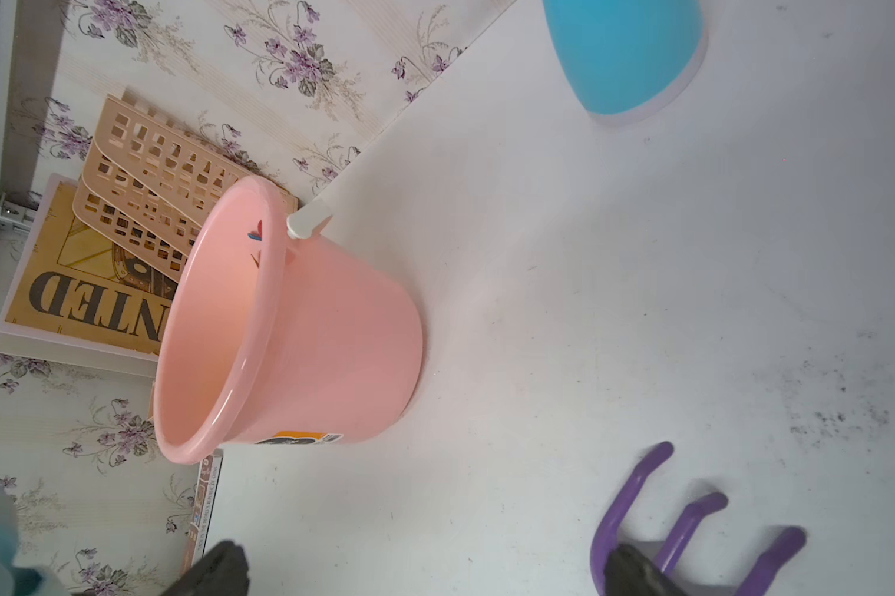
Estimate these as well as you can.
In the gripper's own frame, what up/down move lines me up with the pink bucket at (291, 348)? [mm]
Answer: For the arm to point straight at the pink bucket at (291, 348), its up/down shift in the gripper's own frame is 41 mm down.
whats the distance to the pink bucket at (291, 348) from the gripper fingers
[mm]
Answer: The gap from the gripper tips to the pink bucket at (291, 348) is around 203 mm.
